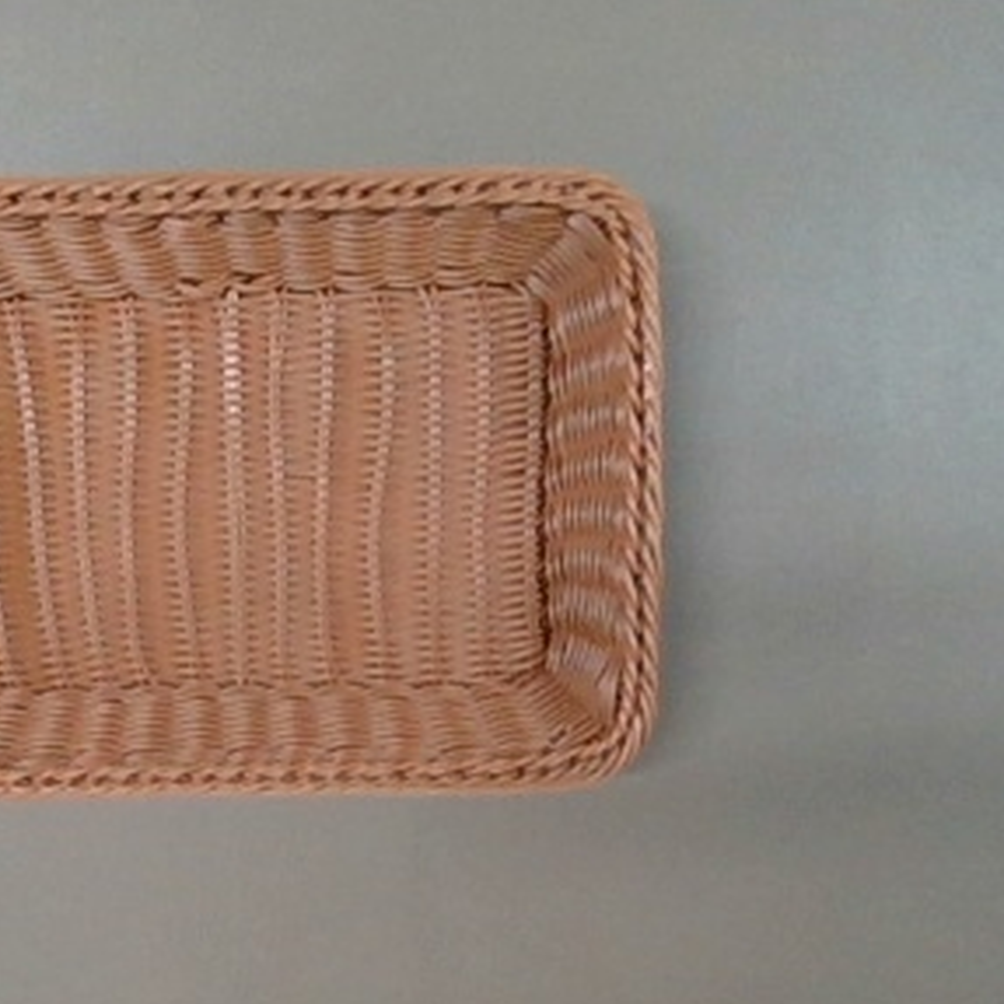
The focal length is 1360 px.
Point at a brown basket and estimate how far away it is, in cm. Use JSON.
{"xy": [218, 481], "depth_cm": 60.1}
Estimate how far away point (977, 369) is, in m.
0.596
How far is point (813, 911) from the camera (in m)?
0.636
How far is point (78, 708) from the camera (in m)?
0.605
